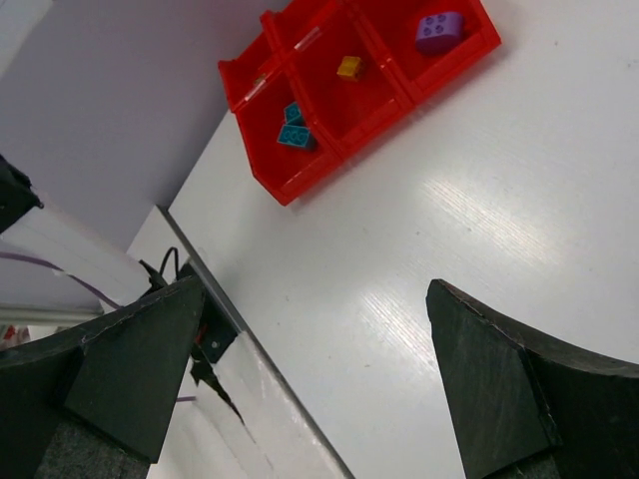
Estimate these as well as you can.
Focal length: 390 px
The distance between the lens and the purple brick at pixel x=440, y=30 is 0.490 metres.
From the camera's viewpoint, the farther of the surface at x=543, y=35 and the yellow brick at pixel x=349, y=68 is the yellow brick at pixel x=349, y=68.
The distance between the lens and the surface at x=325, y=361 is 0.531 metres.
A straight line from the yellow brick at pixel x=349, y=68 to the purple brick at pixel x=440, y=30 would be 0.148 metres long.
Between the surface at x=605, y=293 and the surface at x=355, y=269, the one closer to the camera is the surface at x=605, y=293.
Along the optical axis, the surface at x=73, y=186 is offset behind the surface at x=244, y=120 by 0.105 metres.
